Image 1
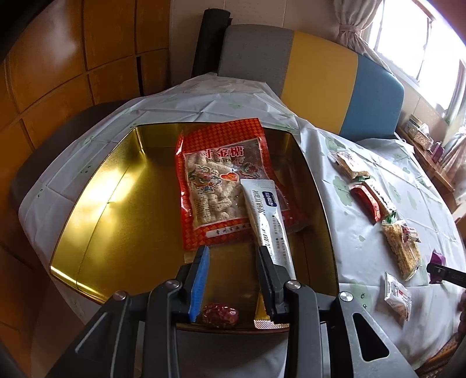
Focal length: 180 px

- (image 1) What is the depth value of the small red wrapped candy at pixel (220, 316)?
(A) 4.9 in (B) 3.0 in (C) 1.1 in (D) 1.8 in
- A
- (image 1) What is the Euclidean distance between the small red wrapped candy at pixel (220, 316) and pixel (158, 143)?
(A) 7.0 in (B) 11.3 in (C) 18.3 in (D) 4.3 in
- B
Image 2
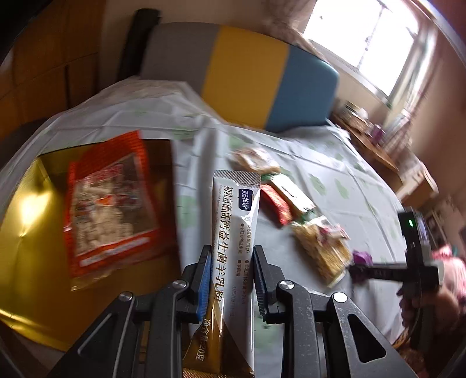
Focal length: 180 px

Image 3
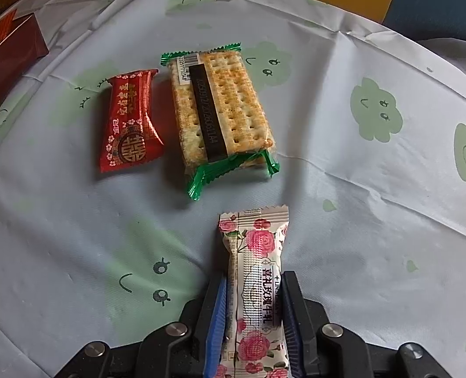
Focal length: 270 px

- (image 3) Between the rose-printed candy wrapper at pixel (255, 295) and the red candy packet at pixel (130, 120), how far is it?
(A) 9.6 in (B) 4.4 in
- B
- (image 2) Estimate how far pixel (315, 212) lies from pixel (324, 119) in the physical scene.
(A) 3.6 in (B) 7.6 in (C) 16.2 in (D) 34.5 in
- D
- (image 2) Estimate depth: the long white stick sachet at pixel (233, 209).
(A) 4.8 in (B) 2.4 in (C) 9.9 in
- A
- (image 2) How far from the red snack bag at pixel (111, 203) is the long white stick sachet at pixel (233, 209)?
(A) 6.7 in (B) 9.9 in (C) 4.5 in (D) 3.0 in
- A
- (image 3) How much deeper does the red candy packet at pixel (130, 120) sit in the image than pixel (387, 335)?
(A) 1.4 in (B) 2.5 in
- A
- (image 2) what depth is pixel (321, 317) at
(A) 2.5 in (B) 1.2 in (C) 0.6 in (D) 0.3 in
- A
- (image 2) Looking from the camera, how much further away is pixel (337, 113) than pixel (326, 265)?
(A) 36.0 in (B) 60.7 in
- A
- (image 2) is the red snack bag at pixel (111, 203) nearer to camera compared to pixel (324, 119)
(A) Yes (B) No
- A
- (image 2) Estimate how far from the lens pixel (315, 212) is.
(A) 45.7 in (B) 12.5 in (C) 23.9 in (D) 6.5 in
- B
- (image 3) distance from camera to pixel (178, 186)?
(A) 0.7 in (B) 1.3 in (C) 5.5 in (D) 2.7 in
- C
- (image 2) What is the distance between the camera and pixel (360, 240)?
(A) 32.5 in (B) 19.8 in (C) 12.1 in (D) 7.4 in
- C
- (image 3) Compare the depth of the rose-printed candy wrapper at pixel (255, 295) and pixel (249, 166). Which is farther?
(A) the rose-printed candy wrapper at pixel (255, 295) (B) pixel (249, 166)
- B
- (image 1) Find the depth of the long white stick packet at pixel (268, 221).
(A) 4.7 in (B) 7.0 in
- B
